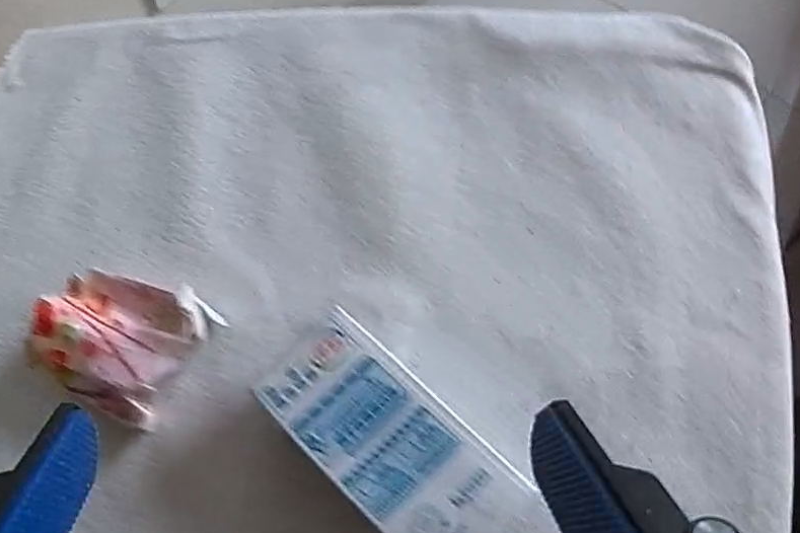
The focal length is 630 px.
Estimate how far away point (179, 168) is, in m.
0.36
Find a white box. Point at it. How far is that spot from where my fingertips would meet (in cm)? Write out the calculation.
Where the fingertips would meet: at (319, 414), depth ≈ 12.9 cm
White box: at (391, 439), depth ≈ 22.4 cm
Forward = object depth - fingertip depth = 22.4 - 12.9 = 9.5 cm
Right of the fingertips ≈ 2.8 cm
Down from the fingertips ≈ 3.7 cm
Distance = √(forward² + right² + down²) = √(9.5² + 2.8² + 3.7²) = 10.6 cm
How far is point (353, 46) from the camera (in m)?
0.38
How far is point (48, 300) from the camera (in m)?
0.28
